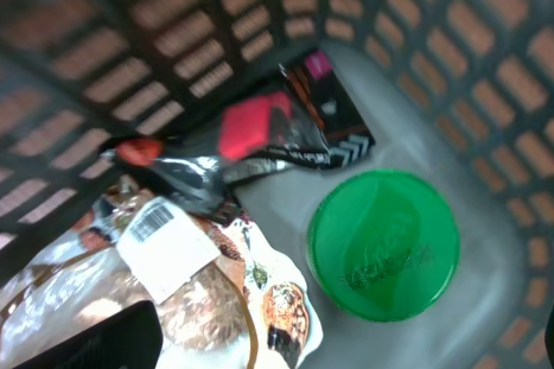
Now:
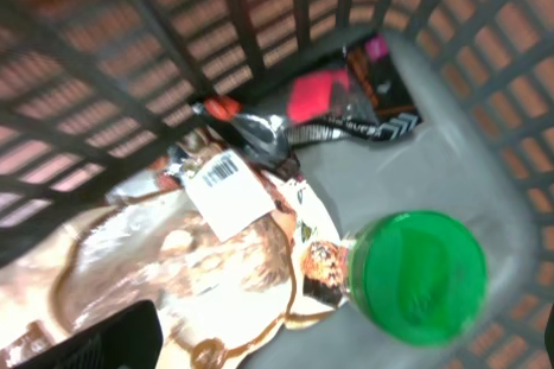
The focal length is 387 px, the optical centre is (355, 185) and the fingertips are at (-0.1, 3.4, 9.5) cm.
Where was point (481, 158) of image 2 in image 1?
[451, 172]
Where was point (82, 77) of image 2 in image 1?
out of view
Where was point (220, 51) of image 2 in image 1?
[132, 90]
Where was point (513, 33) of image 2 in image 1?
[465, 32]
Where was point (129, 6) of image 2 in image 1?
out of view
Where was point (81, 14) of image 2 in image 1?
out of view
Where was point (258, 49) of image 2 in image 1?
[180, 80]
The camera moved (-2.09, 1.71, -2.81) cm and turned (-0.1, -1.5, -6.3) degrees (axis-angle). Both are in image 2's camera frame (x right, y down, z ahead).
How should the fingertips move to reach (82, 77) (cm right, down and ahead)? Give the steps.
Same point in image 1: out of view, so can't triangulate
Estimated depth ≈ 16.2 cm
Right of the camera ≈ -11.6 cm
Down from the camera ≈ -4.6 cm
From the fingertips = (right, down, depth) − fingertips = (-11.6, -4.6, 16.2) − (-0.1, 3.4, 9.5) = (-11.5, -8.0, 6.7) cm
Between the fingers? no
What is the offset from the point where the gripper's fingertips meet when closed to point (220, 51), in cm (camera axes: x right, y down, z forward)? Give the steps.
Same point in image 1: (132, 90)
Lens distortion: small
Corrected for the turn = (132, 90) rotated by (0.1, 1.5, 6.3) degrees = (157, 68)
Disparity in x = 157 − 220 = -63 px
Pixels from centre = 157 − 355 = -198 px
Depth = (focal length × move right − pixels from centre × move ahead) / disparity = (387 × (-2.09) − (-198) × (-2.81)) / (-63) = (-808.83 − 556.38) / (-63) = -1365.21 / (-63) = 21.7 cm
Right of the camera = (x − centre x) × depth / focal length = (220 − 355) × 21.7 / 387 = -7.6 cm
Down from the camera = (y − centre y) × depth / focal length = (51 − 185) × 21.7 / 387 = -7.5 cm
From the fingertips = (right, down, depth) − fingertips = (-7.6, -7.5, 21.7) − (-0.1, 3.4, 9.5) = (-7.5, -10.9, 12.2) cm
Between the fingers? no
